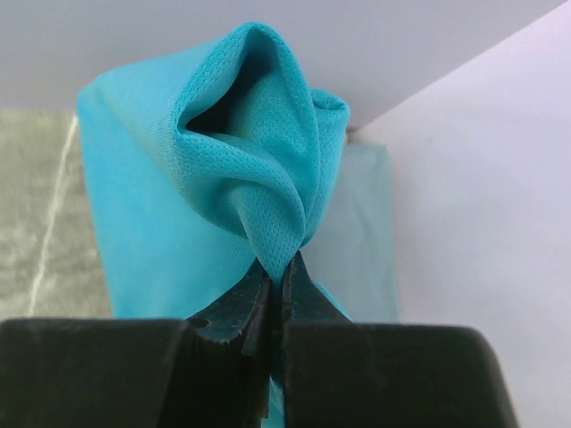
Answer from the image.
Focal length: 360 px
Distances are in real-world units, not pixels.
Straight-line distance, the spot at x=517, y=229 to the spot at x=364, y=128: 9.7 inches.
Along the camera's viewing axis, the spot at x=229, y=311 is 3.2 inches out.
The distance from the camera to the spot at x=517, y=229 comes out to 13.5 inches.
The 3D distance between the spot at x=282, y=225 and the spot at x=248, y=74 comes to 2.2 inches.
